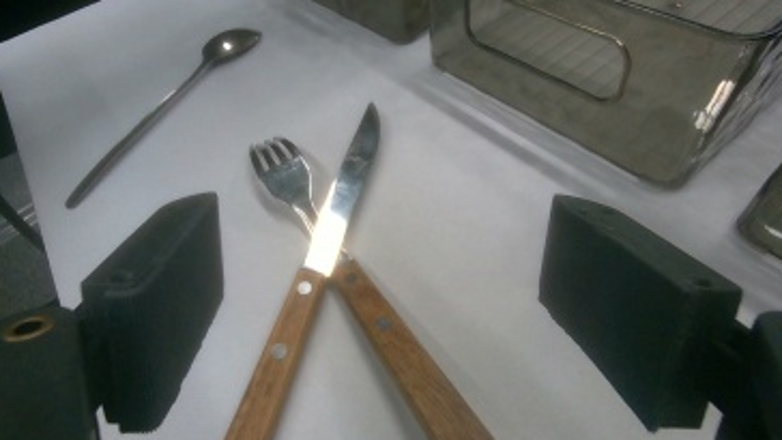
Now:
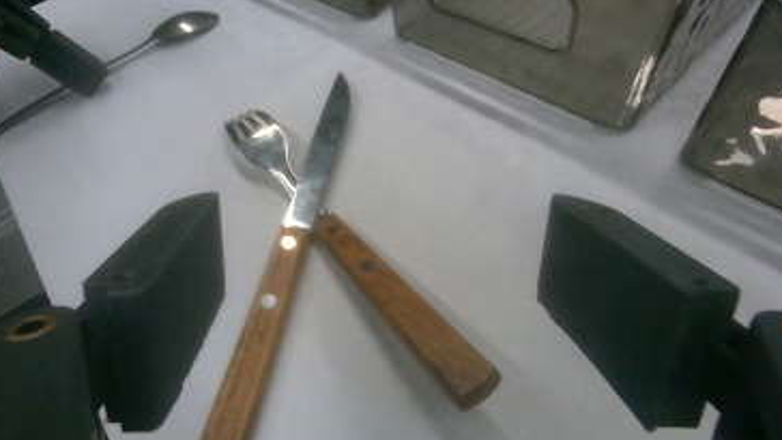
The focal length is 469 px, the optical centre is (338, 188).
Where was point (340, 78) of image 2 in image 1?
[371, 107]
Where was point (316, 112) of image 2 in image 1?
[344, 143]
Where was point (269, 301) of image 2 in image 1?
[280, 351]
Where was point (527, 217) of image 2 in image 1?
hidden
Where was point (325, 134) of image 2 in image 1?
[351, 169]
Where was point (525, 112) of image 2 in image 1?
[564, 159]
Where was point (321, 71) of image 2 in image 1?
[352, 99]
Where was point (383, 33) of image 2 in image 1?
[419, 60]
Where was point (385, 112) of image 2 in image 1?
[415, 148]
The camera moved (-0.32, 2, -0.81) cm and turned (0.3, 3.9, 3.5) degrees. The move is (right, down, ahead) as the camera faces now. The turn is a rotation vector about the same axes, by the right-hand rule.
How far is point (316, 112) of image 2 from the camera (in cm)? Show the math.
In image 1: (344, 143)
Lens distortion: small
With the camera's turn undone = (344, 143) rotated by (-0.3, -3.9, -3.5) degrees = (309, 146)
Shift in y = 146 − 112 = 34 px
Pixels from centre = 146 − 188 = -42 px
Depth = (focal length × move down − pixels from centre × move ahead) / shift = (469 × 2 − (-42) × (-0.81)) / 34 = (938 − 34.02) / 34 = 903.98 / 34 = 26.6 cm
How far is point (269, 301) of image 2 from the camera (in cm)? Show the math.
In image 1: (280, 351)
Lens distortion: small
With the camera's turn undone = (280, 351) rotated by (-0.3, -3.9, -3.5) degrees = (257, 360)
Shift in y = 360 − 301 = 59 px
Pixels from centre = 360 − 188 = 172 px
Depth = (focal length × move down − pixels from centre × move ahead) / shift = (469 × 2 − 172 × (-0.81)) / 59 = (938 − (-139.32)) / 59 = 1077.32 / 59 = 18.3 cm
